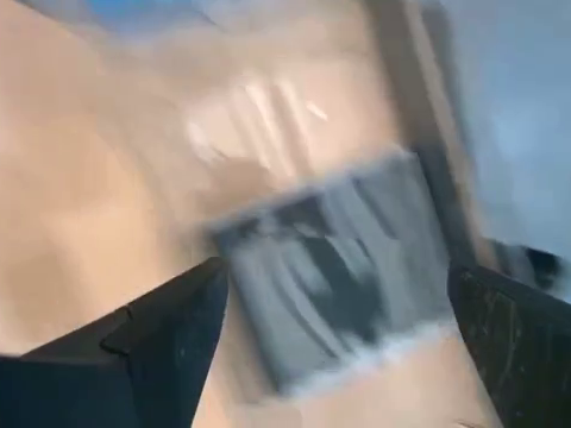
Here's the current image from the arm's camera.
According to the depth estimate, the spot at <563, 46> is 27.8 centimetres from the camera.
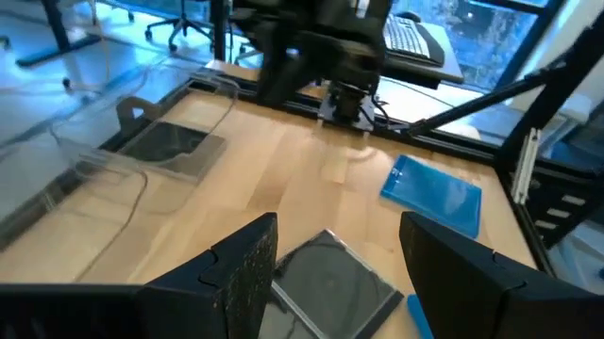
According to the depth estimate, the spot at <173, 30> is 339.9 centimetres from the camera.
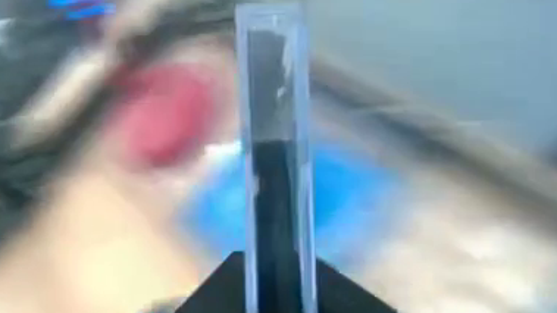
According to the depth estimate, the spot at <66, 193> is 62.4 centimetres from the camera.
